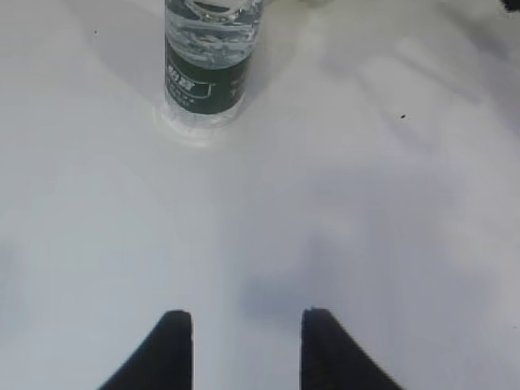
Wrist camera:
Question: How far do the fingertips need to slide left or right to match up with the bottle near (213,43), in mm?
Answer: The lateral move that lines the hand up with the bottle near (213,43) is 18 mm left.

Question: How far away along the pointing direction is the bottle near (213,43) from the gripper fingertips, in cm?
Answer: Only counting the approach direction, the bottle near (213,43) is forward of the fingertip plane by 22.1 cm.

